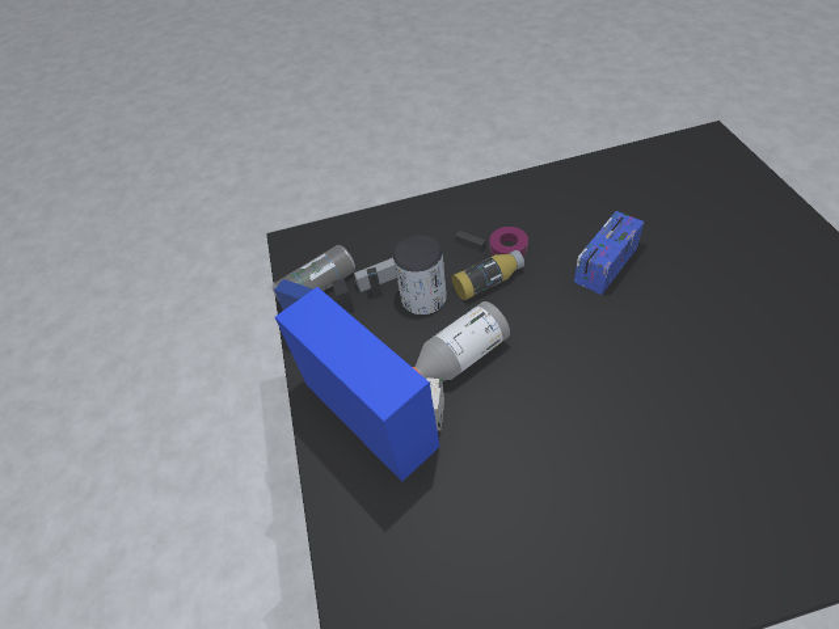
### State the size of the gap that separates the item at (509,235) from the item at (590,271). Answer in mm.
98

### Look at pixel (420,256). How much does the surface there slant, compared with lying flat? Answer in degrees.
0

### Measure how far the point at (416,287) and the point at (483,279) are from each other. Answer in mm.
114

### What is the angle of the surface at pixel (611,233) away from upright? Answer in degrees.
90

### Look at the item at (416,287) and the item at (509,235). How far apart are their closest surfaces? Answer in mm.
110

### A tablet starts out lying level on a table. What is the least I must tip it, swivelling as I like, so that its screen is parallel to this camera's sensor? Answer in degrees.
39

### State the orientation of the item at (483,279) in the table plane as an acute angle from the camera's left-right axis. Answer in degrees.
29

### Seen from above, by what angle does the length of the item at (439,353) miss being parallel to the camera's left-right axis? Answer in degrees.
38

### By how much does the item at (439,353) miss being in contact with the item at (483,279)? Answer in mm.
38

